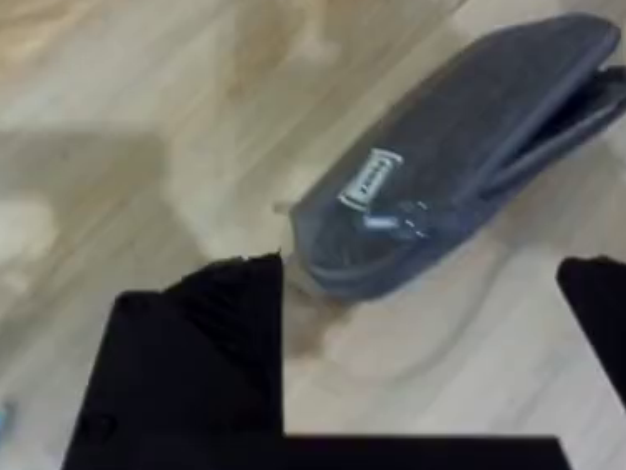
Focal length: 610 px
1. How far away does the surface at 488,82 sit from the point where this was shot? Answer in centimeters. Roughly is fine. Reply in plain English.
About 34 centimetres from the camera.
2. What's the camera's distance to the surface at 610,15? Answer in centimeters. Roughly is fine. Reply in plain English.
I'd say 46 centimetres.
3. Measure the straight-line distance from the surface at 610,15 to the surface at 488,82. Answer in centimeters. Roughly is fine. Reply in plain English.
Estimated: 19 centimetres.
4. Which is closer: the surface at 433,0, the surface at 208,240? Reply in plain English.
The nearer one is the surface at 208,240.
5. Measure the straight-line distance from the surface at 288,262 to the surface at 433,0. Answer in centimeters. Roughly is fine. Reply in plain English.
~20 centimetres
6. How long would a straight line from the surface at 9,7 to the surface at 550,145 be? Answer in centimeters. Roughly is fine. Reply in plain English.
It's about 29 centimetres.
7. Distance to the surface at 288,262 exceeds distance to the surface at 9,7 by how much? Answer in centimeters. Roughly is fine. Reply in plain English.
It's 6 centimetres farther away.
